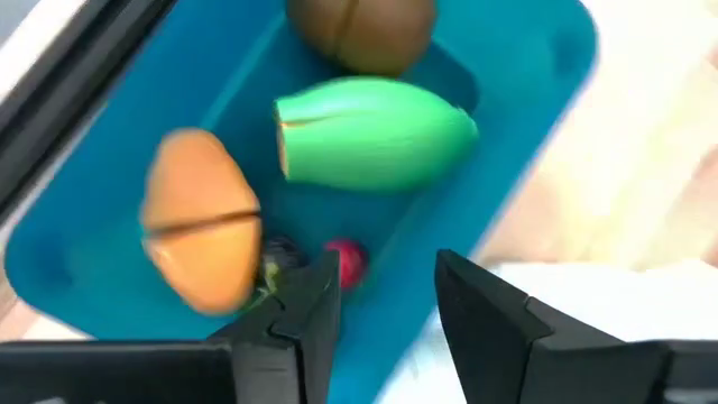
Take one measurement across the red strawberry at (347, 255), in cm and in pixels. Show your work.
Actual size ≈ 2.3 cm
Opposite edges: (342, 238), (357, 281)
Apparent size = sqrt((357 - 342)^2 + (281 - 238)^2) = 46 px
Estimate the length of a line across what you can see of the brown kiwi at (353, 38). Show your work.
Actual size ≈ 5.2 cm
Opposite edges: (305, 38), (430, 38)
Apparent size = 430 - 305 = 125 px
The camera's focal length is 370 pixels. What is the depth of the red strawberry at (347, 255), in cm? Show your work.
Distance = focal length * actual size / apparent size = 370 * 2.3 / 46 = 18.5 cm
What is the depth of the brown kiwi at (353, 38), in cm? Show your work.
Distance = focal length * actual size / apparent size = 370 * 5.2 / 125 = 15.4 cm
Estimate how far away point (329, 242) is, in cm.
18.6
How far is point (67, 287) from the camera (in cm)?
11.7
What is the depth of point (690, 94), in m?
0.215
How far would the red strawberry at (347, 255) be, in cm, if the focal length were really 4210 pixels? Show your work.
Distance = focal length * actual size / apparent size = 4210 * 2.3 / 46 = 210.5 cm
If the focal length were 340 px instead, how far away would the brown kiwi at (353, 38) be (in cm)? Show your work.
Distance = focal length * actual size / apparent size = 340 * 5.2 / 125 = 14.1 cm
